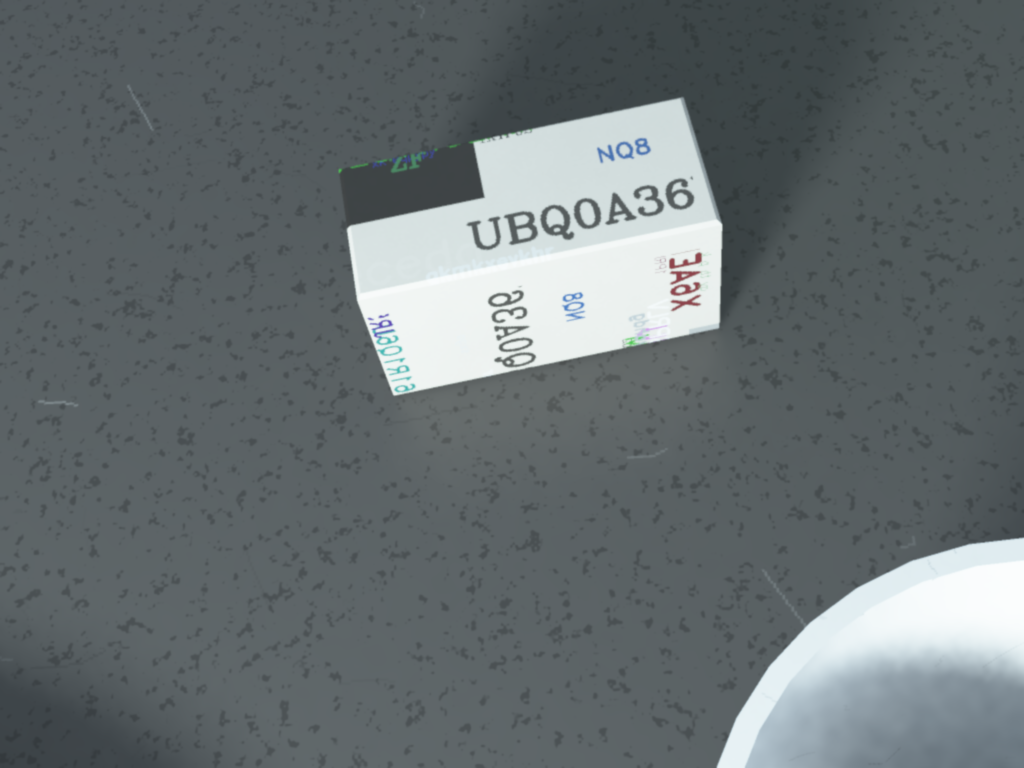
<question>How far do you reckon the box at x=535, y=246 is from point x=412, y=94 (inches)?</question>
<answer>~3.5 in</answer>
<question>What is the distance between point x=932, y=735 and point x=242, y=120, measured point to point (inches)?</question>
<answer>~8.5 in</answer>
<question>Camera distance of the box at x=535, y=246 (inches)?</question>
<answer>~10.8 in</answer>
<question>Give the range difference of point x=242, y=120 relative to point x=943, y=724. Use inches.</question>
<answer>~5.1 in</answer>
